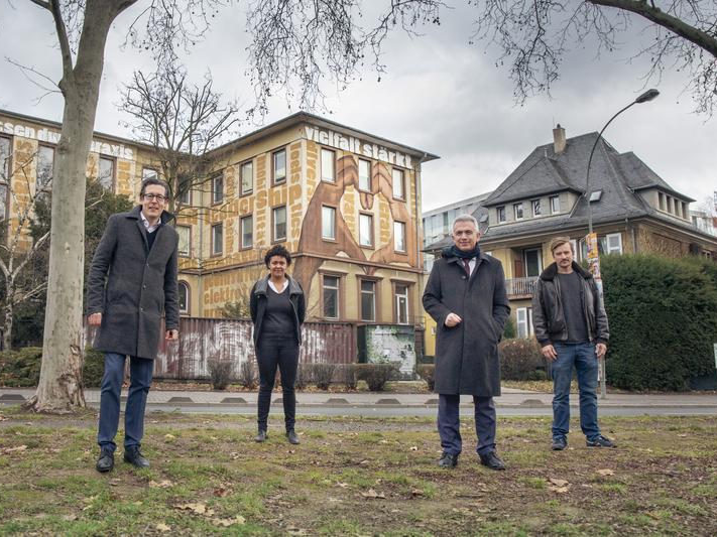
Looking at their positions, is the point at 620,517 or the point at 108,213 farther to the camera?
the point at 108,213

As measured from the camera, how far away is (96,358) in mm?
19615

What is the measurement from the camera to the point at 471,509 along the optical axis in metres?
4.48

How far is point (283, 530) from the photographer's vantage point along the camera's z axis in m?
3.85

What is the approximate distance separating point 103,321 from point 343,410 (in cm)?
936

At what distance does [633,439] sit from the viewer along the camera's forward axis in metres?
8.30

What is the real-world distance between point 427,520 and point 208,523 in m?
1.27

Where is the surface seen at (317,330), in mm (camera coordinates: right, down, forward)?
(-1547, 2335, 26127)

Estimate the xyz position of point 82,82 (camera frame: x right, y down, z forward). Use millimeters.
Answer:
(-4078, -2753, 10244)

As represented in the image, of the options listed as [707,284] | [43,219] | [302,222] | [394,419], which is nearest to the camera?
[394,419]

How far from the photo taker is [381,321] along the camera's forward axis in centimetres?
4157

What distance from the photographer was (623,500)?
4722 mm

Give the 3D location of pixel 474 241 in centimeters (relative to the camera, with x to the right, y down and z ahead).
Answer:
(106, -25, 642)

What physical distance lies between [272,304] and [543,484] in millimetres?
3416

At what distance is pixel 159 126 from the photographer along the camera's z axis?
30.3 meters

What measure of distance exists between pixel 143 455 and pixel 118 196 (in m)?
30.9

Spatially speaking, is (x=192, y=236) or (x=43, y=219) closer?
(x=43, y=219)

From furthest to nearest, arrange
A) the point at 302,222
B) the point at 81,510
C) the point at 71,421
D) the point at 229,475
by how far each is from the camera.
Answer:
the point at 302,222 > the point at 71,421 > the point at 229,475 > the point at 81,510

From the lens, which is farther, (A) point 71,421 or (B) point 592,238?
(B) point 592,238

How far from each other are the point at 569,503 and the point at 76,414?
24.1 ft

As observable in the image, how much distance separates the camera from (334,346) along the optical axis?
26.5 meters

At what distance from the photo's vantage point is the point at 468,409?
582 inches

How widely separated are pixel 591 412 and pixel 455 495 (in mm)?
3261
